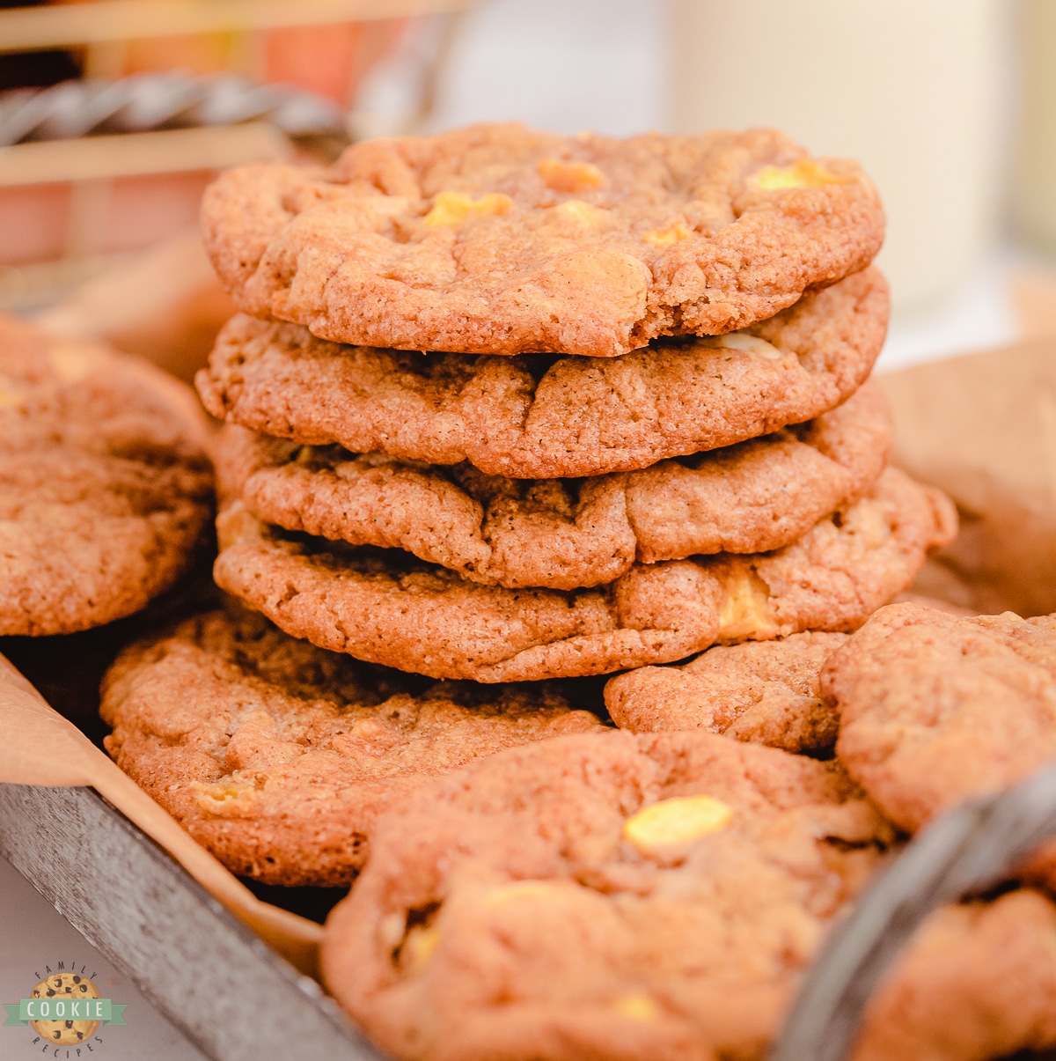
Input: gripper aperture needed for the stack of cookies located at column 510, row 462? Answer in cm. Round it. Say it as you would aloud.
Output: eight centimetres
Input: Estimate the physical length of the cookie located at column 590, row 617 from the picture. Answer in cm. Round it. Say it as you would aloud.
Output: seven centimetres
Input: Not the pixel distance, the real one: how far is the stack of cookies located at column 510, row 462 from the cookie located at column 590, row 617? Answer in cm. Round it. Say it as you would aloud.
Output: two centimetres
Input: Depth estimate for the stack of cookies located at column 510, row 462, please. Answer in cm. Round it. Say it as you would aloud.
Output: eighteen centimetres
